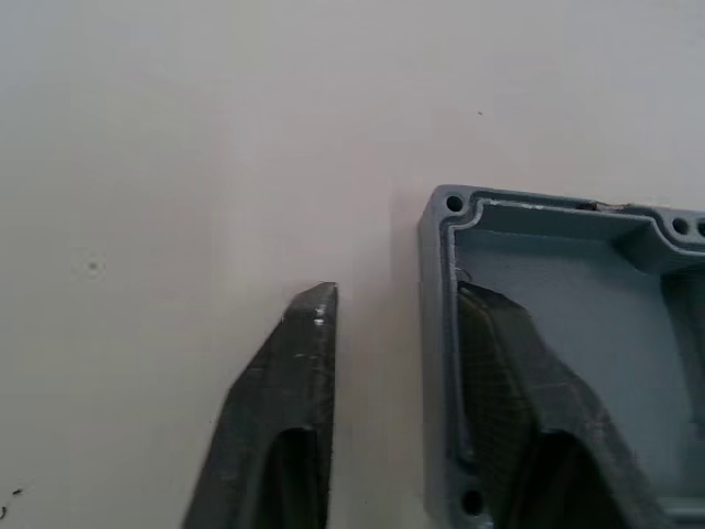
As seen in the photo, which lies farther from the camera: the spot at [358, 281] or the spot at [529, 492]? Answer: spot at [358, 281]
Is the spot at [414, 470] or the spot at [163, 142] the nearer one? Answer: spot at [414, 470]
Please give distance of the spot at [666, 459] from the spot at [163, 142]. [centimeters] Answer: 14.4
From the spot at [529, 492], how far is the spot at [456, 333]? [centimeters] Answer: 3.1
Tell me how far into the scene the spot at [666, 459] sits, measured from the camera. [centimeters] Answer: 9.8
